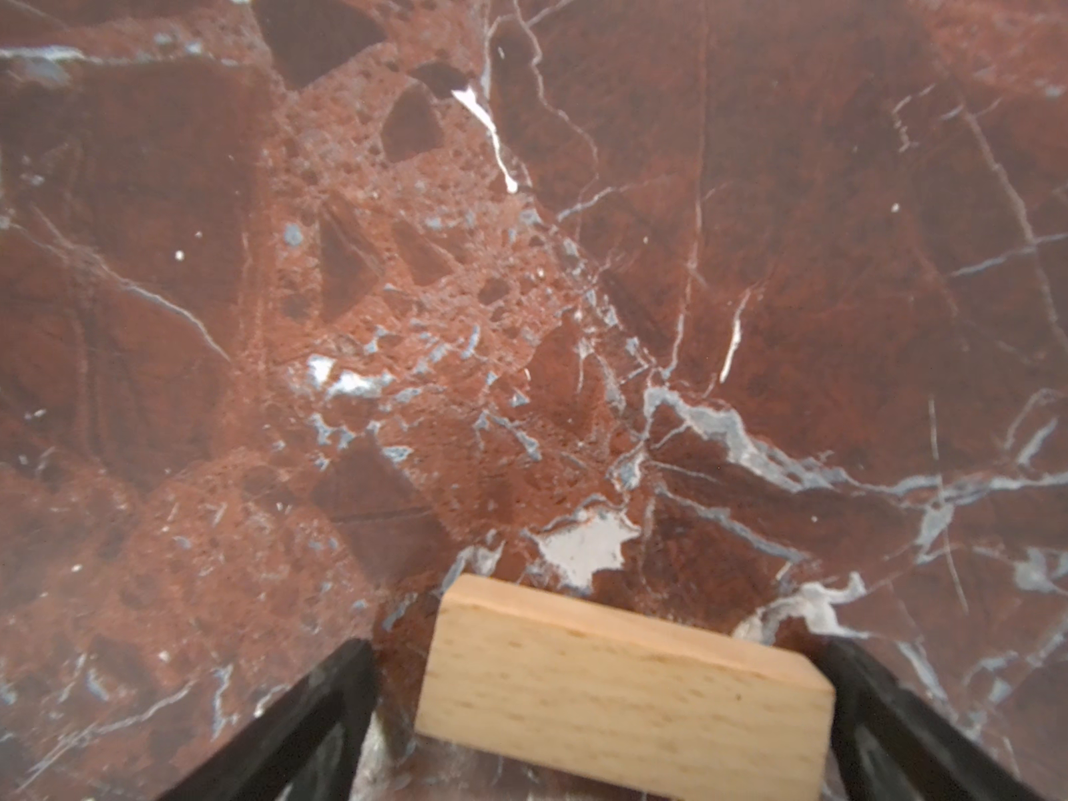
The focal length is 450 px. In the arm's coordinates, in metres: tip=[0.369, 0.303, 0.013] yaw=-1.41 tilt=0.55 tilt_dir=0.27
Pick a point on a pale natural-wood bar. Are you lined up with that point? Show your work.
Pale natural-wood bar: pixel (619, 693)
Where the gripper would land: (586, 662)
Offset right in the image ≈ 0.006 m
Offset up in the image ≈ 0.000 m
Image right, in the arm's axes = (cos(yaw), sin(yaw)) = (cos(-1.41), sin(-1.41)) = (0.160, -0.987)
Image up, in the arm's axes = (-sin(yaw), cos(yaw)) = (0.987, 0.160)
Move = offset right × image right + offset up × image up = 0.006 × (0.160, -0.987) + 0.000 × (0.987, 0.160) = (0.001, -0.006) m
Goal = tip + move = (0.369, 0.303) + (0.001, -0.006) = (0.370, 0.297) m
Length of the move = √(0.001² + (-0.006)²) = 0.006 m
Lined up (within 0.02 m)? 0.006 < 0.02, so yes
